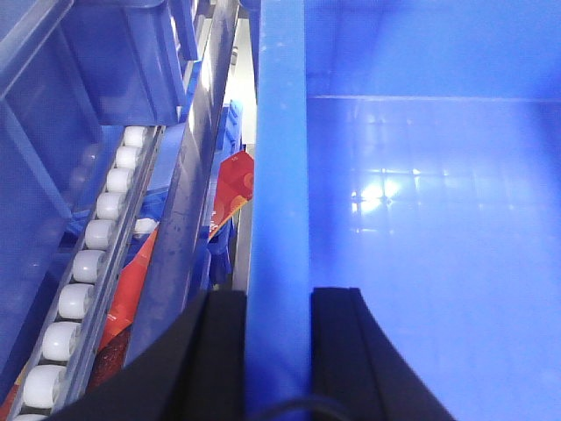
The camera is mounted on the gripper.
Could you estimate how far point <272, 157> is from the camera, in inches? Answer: 5.5 inches.
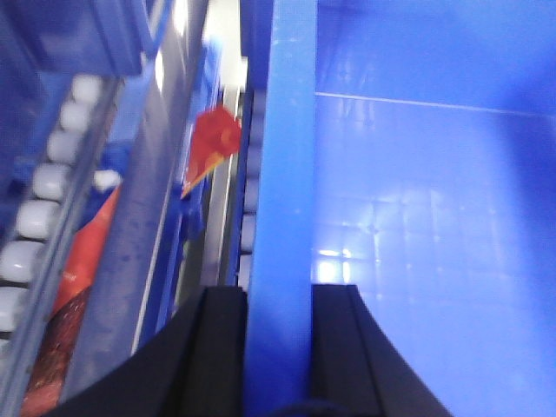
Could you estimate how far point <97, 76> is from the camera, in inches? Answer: 16.7 inches.
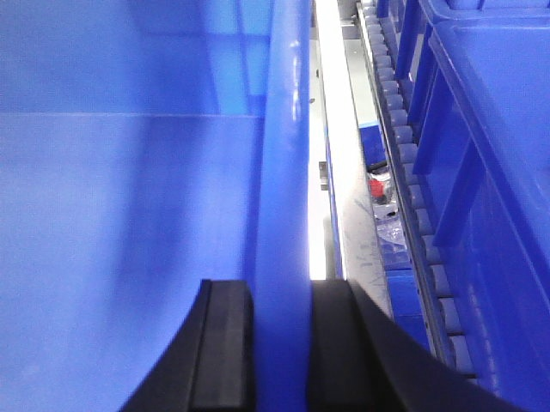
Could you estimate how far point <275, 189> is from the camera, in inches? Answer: 5.0 inches.
